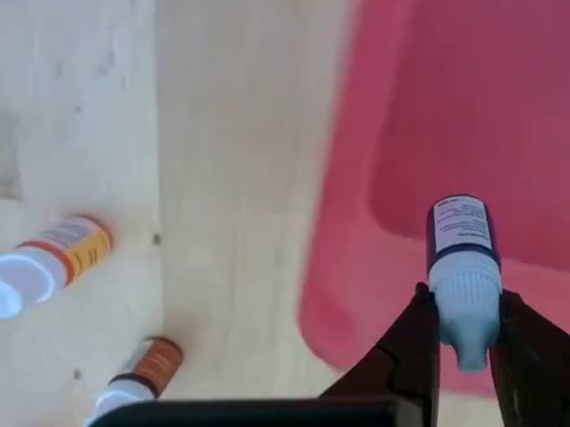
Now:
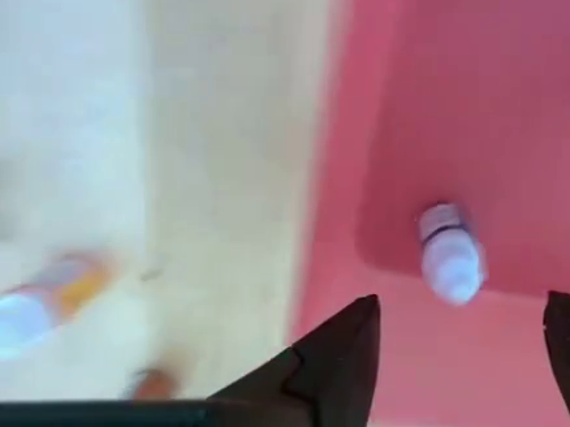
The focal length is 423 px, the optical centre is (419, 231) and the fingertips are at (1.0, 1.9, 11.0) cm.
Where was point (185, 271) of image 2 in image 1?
[193, 234]
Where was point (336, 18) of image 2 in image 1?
out of view
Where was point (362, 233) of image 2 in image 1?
[374, 191]
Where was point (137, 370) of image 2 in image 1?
[144, 337]
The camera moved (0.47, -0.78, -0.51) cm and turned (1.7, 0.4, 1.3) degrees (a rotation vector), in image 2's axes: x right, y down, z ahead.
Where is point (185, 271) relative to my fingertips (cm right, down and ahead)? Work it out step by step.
Match in image 1: (193, 234)
Lens distortion: small
Without the rotation = (193, 234) rotated by (-1.7, -0.4, -1.3) degrees = (189, 252)
Parallax in y = 252 - 271 = -19 px
Pixels from centre = 252 - 231 = 21 px
Depth = (focal length * move down - pixels from centre * move ahead) / parallax = (423 * (-0.78) - 21 * (-0.51)) / (-19) = (-329.94 - (-10.71)) / (-19) = -319.23 / (-19) = 16.8 cm
Right of the camera = (x - centre x) * depth / focal length = (185 - 419) * 16.8 / 423 = -9.3 cm
Down from the camera = (y - centre y) * depth / focal length = (271 - 231) * 16.8 / 423 = 1.6 cm
From the fingertips = (right, down, depth) - fingertips = (-9.3, 1.6, 16.8) - (1.0, 1.9, 11.0) = (-10.3, -0.3, 5.8) cm
Would the fingertips close on that exact spot? no
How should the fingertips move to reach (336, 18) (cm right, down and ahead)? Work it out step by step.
Match in image 1: out of view, so can't triangulate
Depth ≈ 13.3 cm
Right of the camera = (x - centre x) * depth / focal length = (336 - 419) * 13.3 / 423 = -2.6 cm
Down from the camera = (y - centre y) * depth / focal length = (18 - 231) * 13.3 / 423 = -6.7 cm
From the fingertips = (right, down, depth) - fingertips = (-2.6, -6.7, 13.3) - (1.0, 1.9, 11.0) = (-3.6, -8.6, 2.3) cm
Would the fingertips close on that exact spot? no
